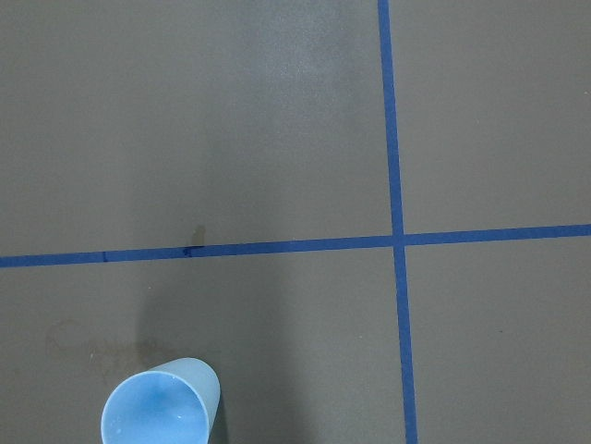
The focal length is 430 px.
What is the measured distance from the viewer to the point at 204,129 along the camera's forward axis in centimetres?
38.7

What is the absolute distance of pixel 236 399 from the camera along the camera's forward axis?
37.3 cm

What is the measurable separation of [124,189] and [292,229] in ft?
0.517

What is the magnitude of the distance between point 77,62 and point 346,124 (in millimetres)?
257

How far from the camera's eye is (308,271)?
376 millimetres

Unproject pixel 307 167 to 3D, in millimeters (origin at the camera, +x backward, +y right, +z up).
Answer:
(-381, 10, 47)

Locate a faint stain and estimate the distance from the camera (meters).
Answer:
[84, 342], 0.381 meters

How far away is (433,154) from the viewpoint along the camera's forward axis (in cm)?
37.7

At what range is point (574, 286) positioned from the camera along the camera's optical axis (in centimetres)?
36.6

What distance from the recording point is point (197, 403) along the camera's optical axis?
0.363 m

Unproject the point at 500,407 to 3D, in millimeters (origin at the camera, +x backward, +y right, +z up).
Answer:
(-363, 176, -160)

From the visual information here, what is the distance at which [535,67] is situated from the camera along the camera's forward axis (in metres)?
0.377

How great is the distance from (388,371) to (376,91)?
0.247 meters

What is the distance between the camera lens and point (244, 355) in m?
0.375

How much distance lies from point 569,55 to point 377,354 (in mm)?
315
